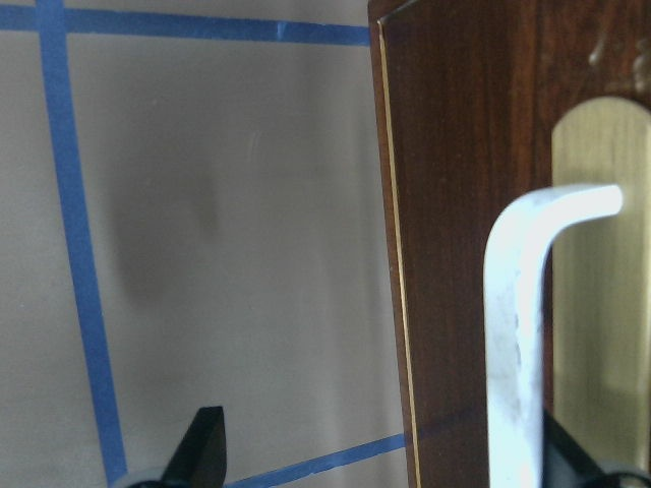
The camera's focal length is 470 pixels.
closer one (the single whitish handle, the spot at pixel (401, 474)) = the single whitish handle
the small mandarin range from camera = can't see any small mandarin
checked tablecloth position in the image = no checked tablecloth visible
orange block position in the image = no orange block in this image
